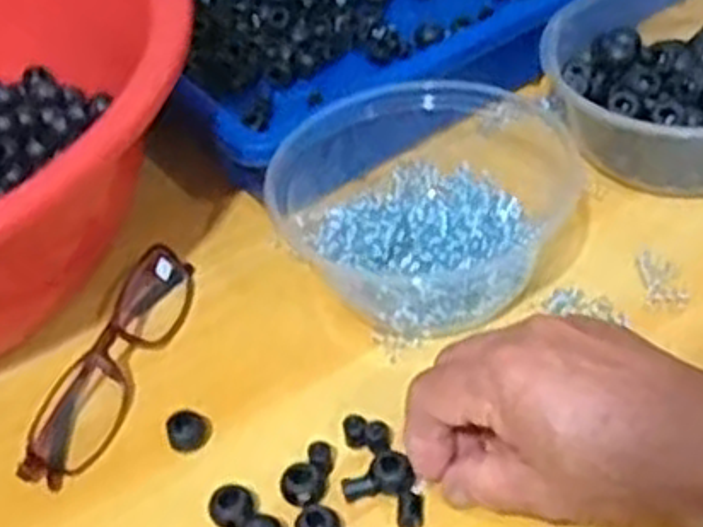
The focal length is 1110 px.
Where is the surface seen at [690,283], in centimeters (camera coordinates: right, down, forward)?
(15.4, 0.9, 50.5)

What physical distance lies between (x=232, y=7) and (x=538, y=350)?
38.2 centimetres

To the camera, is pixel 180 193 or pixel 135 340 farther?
pixel 180 193

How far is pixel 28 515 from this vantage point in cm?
44.7

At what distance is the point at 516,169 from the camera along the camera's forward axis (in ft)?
1.901

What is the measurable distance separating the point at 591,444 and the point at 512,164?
24.9 cm

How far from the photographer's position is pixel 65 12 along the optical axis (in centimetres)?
61.8

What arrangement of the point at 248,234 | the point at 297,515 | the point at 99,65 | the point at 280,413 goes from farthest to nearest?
1. the point at 99,65
2. the point at 248,234
3. the point at 280,413
4. the point at 297,515

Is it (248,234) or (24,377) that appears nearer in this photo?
(24,377)

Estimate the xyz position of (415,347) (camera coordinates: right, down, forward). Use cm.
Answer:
(2.8, 3.7, 49.3)

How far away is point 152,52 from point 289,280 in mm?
127

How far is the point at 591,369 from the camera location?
37.2 cm

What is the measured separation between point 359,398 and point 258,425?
45 mm

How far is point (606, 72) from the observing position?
56.2 centimetres

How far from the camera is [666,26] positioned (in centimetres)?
68.7

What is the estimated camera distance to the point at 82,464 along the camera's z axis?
46.4cm

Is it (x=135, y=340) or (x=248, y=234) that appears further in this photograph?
(x=248, y=234)

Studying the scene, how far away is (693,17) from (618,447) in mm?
399

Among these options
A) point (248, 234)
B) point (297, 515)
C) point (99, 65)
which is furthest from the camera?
point (99, 65)

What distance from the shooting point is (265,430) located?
473 mm

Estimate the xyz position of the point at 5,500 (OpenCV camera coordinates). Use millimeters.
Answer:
(-141, 96, 453)

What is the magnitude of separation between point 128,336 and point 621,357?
0.226m

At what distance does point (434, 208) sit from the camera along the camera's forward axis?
0.529m
